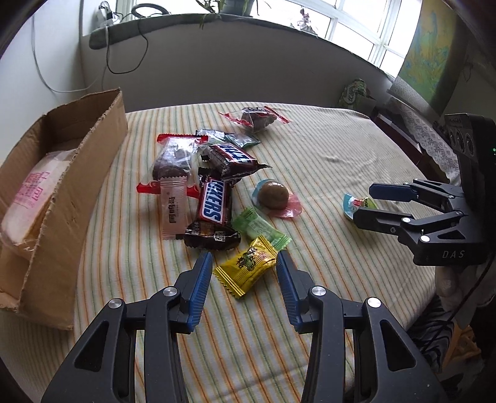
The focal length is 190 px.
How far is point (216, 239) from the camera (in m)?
0.135
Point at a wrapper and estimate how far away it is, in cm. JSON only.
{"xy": [273, 195], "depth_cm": 16.8}
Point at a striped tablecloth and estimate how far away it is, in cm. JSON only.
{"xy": [325, 155], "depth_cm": 24.6}
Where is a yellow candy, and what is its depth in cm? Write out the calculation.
Position in the image: (246, 268)
Endpoints: (224, 286), (272, 245)
Size in pixels = √((272 − 224)² + (286 − 245)²) = 63 px
Actual size ≈ 4.5 cm
Distance from the camera = focal length × actual size / size in pixels = 190 × 4.5 / 63 = 13.6 cm
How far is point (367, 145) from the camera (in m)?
0.307
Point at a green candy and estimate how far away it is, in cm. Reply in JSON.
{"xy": [260, 228], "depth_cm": 15.4}
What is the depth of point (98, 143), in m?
0.131
